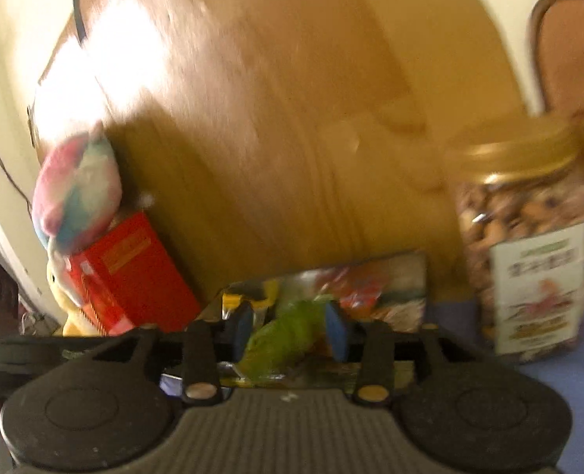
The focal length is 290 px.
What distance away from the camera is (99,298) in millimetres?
284

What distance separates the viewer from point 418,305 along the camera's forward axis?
5.84 inches

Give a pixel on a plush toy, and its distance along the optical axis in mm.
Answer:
(80, 194), 263 mm

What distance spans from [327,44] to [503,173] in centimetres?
16.3

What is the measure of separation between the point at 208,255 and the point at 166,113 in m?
0.195

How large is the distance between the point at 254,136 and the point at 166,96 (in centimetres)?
12.1

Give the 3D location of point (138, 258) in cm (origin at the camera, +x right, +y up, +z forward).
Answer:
(-18.2, -2.5, 31.3)

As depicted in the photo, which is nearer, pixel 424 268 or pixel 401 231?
pixel 424 268

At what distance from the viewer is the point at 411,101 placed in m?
0.198

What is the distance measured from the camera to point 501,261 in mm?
136

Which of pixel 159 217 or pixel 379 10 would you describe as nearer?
pixel 379 10

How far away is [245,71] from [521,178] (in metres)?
0.233

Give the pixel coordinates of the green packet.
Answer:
[283, 339]

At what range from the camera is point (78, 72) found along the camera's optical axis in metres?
0.307

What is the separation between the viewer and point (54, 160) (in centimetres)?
25.4

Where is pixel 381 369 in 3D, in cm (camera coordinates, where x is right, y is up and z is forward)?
(2.2, -3.3, 6.5)

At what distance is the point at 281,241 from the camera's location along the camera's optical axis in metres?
0.328

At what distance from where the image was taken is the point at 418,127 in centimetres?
20.8

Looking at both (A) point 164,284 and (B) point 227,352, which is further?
(A) point 164,284
